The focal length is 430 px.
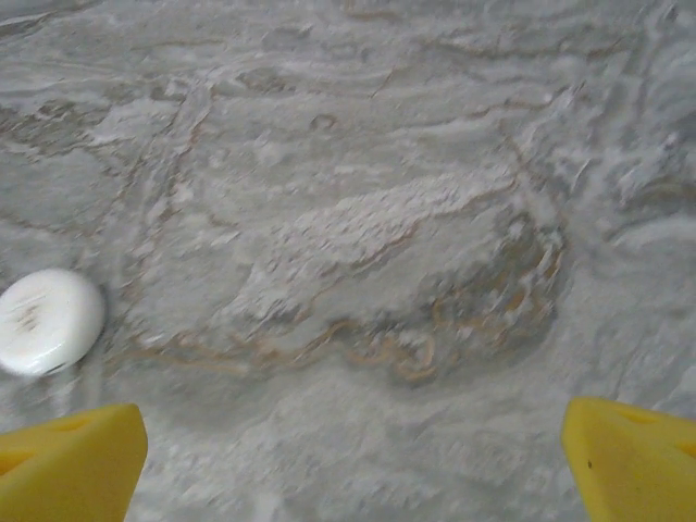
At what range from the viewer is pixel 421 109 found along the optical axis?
0.779ft

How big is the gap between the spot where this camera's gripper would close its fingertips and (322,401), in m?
0.089

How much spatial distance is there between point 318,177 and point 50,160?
0.165 metres

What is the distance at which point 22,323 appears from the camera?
0.185 meters

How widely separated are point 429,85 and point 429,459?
0.196 m

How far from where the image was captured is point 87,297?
19.3cm

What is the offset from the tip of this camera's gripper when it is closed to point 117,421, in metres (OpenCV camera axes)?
(-0.048, -0.003, -0.008)

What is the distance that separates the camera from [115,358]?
0.196 m

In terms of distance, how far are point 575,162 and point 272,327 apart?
6.72 inches

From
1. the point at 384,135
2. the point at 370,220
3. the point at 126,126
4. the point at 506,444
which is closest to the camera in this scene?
the point at 506,444

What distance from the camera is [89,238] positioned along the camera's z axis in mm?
225

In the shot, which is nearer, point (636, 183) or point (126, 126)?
point (636, 183)

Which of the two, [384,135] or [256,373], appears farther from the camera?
[384,135]

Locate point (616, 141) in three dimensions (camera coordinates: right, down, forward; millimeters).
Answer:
(136, -61, 215)

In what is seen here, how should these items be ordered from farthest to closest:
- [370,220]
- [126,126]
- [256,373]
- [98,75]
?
[98,75]
[126,126]
[370,220]
[256,373]

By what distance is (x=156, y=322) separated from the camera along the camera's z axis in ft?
0.660

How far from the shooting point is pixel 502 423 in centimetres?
16.8

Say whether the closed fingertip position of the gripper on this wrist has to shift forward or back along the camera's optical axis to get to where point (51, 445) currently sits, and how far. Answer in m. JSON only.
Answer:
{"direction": "back", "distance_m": 0.021}

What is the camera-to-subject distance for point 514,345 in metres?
0.180

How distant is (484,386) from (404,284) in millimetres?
55

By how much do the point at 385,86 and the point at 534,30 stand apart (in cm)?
9.8

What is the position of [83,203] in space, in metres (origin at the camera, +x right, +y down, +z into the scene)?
(-0.149, -0.032, 0.235)

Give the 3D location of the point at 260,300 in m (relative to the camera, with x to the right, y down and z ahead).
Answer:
(-0.042, 0.018, 0.200)

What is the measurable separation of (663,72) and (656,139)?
48 mm

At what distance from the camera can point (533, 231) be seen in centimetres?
20.0

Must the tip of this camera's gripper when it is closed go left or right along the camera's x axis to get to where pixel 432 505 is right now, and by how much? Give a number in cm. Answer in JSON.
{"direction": "right", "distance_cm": 3.0}
